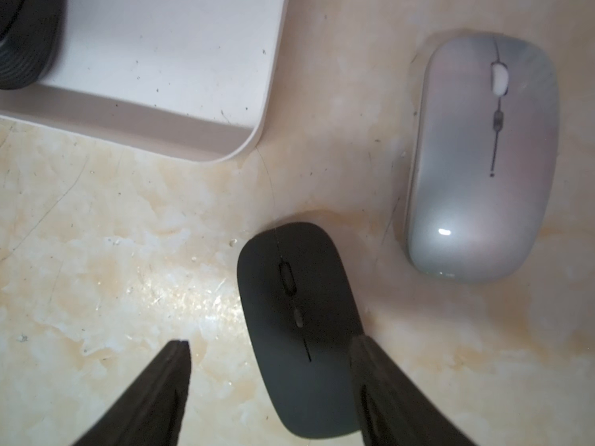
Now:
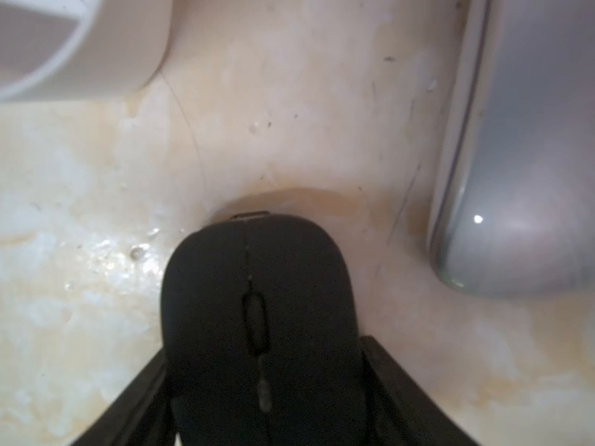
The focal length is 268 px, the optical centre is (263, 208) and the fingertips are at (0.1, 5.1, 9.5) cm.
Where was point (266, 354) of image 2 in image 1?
[295, 295]
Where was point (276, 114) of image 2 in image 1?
[315, 168]
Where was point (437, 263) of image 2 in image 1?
[409, 255]
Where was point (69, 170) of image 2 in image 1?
[203, 195]
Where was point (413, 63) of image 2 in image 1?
[391, 142]
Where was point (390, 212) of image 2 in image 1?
[382, 225]
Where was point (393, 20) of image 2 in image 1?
[379, 121]
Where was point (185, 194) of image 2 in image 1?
[262, 210]
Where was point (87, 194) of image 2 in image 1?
[210, 208]
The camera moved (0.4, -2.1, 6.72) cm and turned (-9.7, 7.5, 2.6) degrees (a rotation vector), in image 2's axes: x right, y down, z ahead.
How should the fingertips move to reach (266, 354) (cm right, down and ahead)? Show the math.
Same point in image 1: (295, 295)
Lens distortion: small
Corrected for the turn = (295, 295) rotated by (9.7, -7.5, -2.6) degrees = (262, 246)
Shift in y = 246 − 354 = -108 px
Pixels from centre = 246 − 208 = 38 px
Depth = (focal length × move down − pixels from centre × move ahead) / shift = (268 × (-2.1) − 38 × 6.72) / (-108) = (-562.8 − 255.36) / (-108) = -818.16 / (-108) = 7.6 cm
Right of the camera ≈ 0.1 cm
Down from the camera ≈ 3.9 cm
Offset = (right, down, depth) − fingertips = (0.1, 3.9, 7.6) − (0.1, 5.1, 9.5) = (0.0, -1.2, -1.9) cm
Between the fingers? no
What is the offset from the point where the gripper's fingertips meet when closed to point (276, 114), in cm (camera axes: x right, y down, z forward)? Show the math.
Same point in image 1: (315, 168)
Lens distortion: small
Corrected for the turn = (315, 168) rotated by (9.7, -7.5, -2.6) degrees = (278, 119)
Shift in y = 119 − 114 = 5 px, too small to triangulate
Depth by eye ≈ 8.2 cm
Right of the camera ≈ 0.4 cm
Down from the camera ≈ -2.7 cm
Offset = (right, down, depth) − fingertips = (0.4, -2.7, 8.2) − (0.1, 5.1, 9.5) = (0.3, -7.8, -1.3) cm
Between the fingers? no
